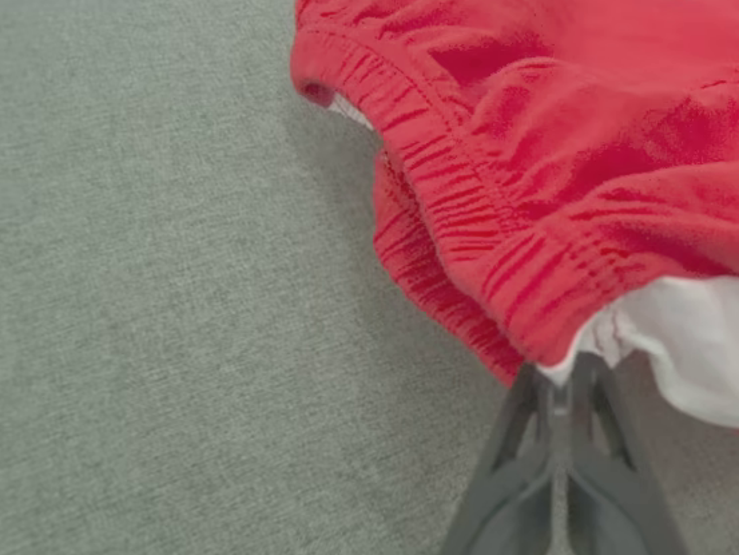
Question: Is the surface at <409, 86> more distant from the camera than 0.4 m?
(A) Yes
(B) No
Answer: B

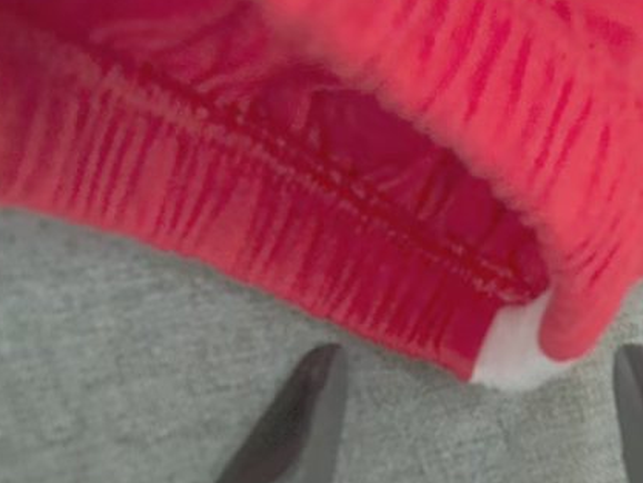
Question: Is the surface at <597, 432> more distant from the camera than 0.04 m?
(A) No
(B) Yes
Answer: B

